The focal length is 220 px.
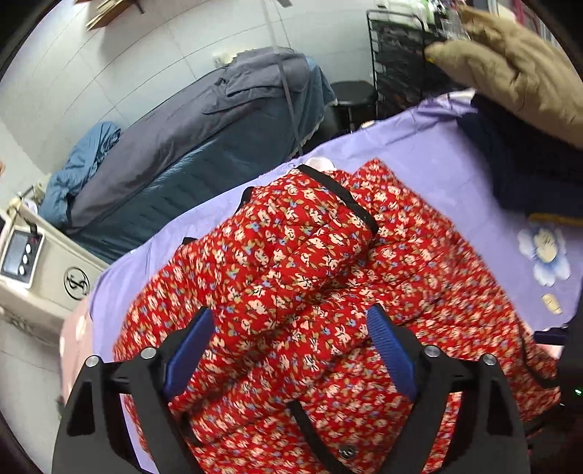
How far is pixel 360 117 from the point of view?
1061 mm

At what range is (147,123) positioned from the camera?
2.789ft

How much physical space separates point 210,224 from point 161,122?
2.514ft

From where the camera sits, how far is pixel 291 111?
2.151 feet

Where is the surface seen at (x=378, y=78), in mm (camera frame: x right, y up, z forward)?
(532, 1023, 1017)

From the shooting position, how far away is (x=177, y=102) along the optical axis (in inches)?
31.71

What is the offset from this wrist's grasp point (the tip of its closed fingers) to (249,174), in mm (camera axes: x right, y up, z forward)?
(-165, 318, 719)

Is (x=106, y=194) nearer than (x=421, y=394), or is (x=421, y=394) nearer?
(x=421, y=394)

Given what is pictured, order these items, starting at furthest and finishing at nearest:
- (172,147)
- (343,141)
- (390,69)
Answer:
(390,69)
(172,147)
(343,141)

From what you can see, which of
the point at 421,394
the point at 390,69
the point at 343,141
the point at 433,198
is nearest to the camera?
the point at 421,394

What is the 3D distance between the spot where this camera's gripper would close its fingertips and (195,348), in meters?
0.06

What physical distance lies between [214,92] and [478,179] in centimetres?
83.2

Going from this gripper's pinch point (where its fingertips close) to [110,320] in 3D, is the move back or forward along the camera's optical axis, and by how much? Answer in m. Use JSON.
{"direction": "forward", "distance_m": 0.170}

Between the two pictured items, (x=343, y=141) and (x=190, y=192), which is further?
(x=190, y=192)

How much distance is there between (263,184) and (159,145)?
0.58 meters

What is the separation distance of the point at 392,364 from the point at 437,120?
1.565 feet

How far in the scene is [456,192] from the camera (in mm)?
265

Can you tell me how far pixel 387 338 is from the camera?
8.6cm

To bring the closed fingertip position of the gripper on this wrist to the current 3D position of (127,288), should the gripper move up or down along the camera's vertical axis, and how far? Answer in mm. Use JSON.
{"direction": "down", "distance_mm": 45}

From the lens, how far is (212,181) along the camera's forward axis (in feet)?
2.71

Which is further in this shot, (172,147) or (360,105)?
(360,105)

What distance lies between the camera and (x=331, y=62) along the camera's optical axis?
100.4cm

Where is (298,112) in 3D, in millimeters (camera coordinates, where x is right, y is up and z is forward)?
(24, 464, 686)

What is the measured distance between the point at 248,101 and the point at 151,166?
436 mm

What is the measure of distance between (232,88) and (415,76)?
0.85 meters

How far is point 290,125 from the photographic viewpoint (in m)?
0.71

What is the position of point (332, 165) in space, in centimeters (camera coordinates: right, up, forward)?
(6.6, 12.9, 34.1)
